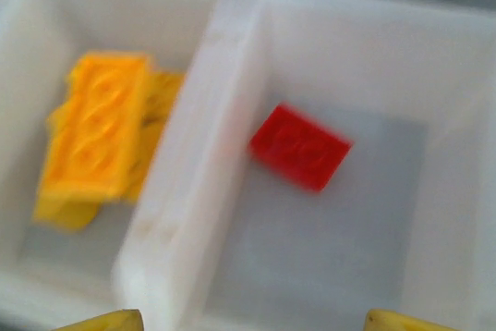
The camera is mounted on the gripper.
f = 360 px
If sunlight bounced off a mirror at the yellow-orange bricks and landed on the single red brick located at (300,145), which way in the frame would the reflected light travel, right or left?
(A) left (B) right
(B)
Sliding the single red brick located at (300,145) toward the yellow-orange bricks? Push it left or right, as the camera sees it?
(A) right (B) left
(B)
